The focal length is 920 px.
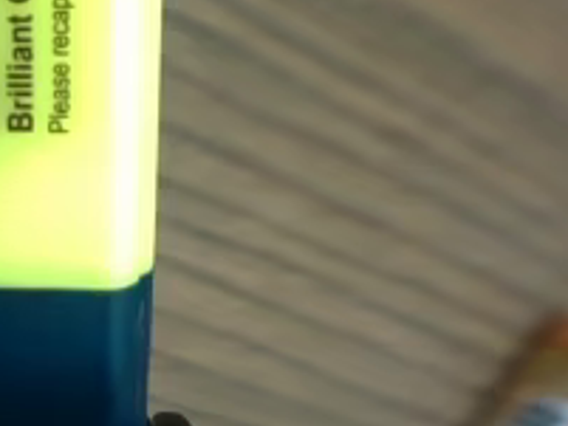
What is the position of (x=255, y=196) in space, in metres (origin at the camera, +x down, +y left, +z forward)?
(-0.004, 0.006, 0.189)

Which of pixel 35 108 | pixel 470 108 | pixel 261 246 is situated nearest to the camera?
pixel 35 108

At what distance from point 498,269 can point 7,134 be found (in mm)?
198

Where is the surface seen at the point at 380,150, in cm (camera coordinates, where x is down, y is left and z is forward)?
(-1.4, -2.0, 21.2)

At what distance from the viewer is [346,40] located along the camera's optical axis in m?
0.198

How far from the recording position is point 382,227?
218 mm

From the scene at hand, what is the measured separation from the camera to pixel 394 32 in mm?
207

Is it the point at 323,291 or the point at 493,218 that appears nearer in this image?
the point at 323,291

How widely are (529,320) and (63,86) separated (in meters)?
0.215

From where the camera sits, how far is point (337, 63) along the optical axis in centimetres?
19.7

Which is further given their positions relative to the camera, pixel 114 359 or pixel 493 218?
pixel 493 218

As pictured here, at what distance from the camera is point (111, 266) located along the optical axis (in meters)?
0.076

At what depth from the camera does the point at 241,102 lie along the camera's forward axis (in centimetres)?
18.1

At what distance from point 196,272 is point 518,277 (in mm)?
107

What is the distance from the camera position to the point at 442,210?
232 millimetres

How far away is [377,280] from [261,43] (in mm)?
66

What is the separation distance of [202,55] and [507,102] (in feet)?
0.312

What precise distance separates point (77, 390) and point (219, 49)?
10.7cm

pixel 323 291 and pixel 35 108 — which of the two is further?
pixel 323 291

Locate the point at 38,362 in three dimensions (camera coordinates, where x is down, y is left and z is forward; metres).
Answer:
(0.013, 0.021, 0.077)

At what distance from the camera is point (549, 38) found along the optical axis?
0.247m

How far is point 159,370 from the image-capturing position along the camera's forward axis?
18.2 cm

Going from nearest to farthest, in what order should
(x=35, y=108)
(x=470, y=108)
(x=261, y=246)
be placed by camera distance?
(x=35, y=108), (x=261, y=246), (x=470, y=108)
